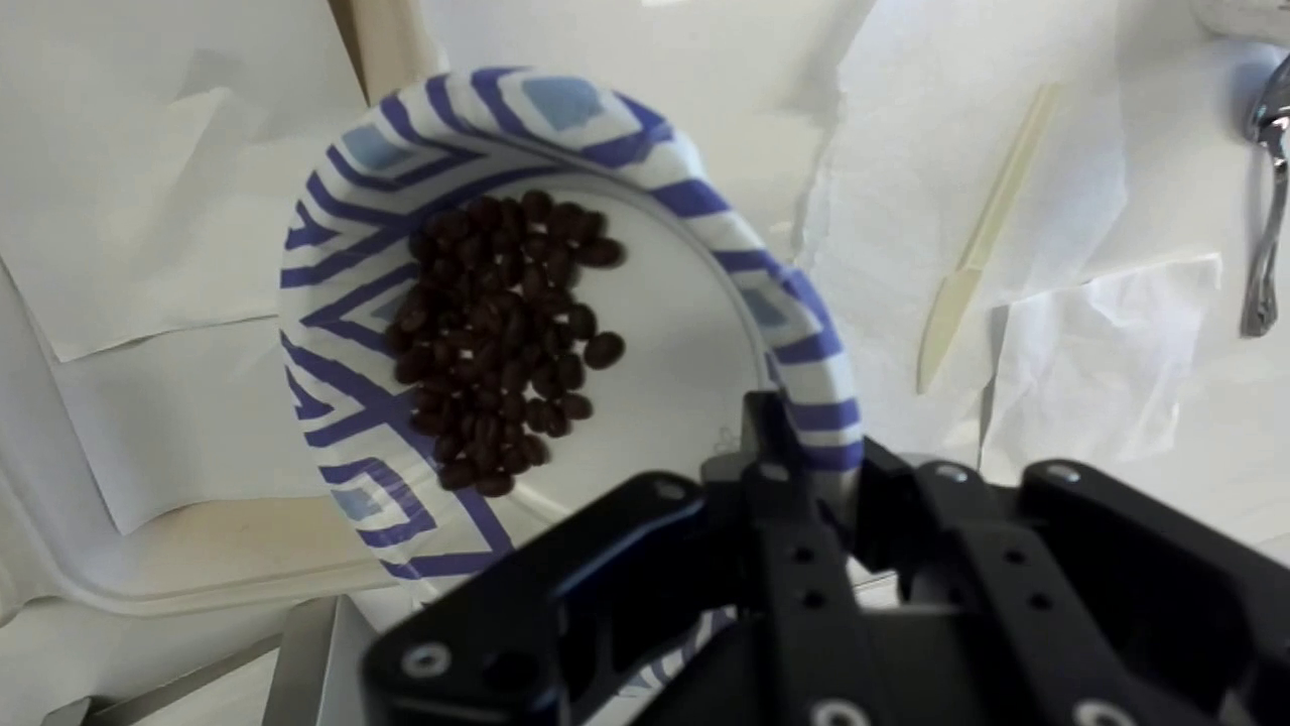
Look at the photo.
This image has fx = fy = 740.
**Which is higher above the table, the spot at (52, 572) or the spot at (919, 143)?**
The spot at (52, 572) is higher.

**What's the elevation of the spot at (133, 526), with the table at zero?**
Its height is 1.8 centimetres.

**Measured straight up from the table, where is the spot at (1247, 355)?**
Its height is 0.0 centimetres.

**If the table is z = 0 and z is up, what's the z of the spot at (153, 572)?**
It's 3.1 centimetres up.

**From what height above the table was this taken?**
The camera is at 27.7 centimetres.

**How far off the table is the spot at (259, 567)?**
Its height is 3.2 centimetres.

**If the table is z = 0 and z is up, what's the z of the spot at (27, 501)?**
It's 3.9 centimetres up.

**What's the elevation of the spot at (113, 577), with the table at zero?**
It's 3.5 centimetres up.

